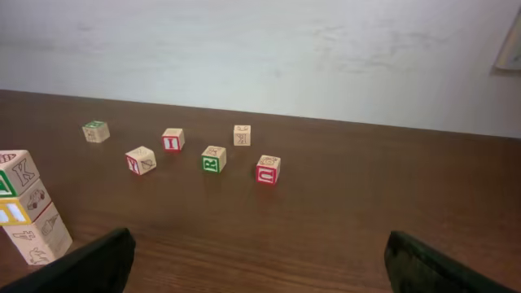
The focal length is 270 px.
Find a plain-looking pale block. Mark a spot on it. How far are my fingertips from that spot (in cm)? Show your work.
Where the fingertips would meet: pixel (257, 242), depth ≈ 9.5 cm
Plain-looking pale block: pixel (140, 157), depth ≈ 39.9 cm
Ahead = object depth − fingertip depth = 39.9 − 9.5 = 30.4 cm
Right of the fingertips ≈ -17.8 cm
Down from the fingertips ≈ -1.7 cm
Distance = √(ahead² + right² + down²) = √(30.4² + (-17.8)² + (-1.7)²) = 35.3 cm
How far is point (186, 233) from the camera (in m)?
0.312
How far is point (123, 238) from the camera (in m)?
0.088
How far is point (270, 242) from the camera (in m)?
0.304
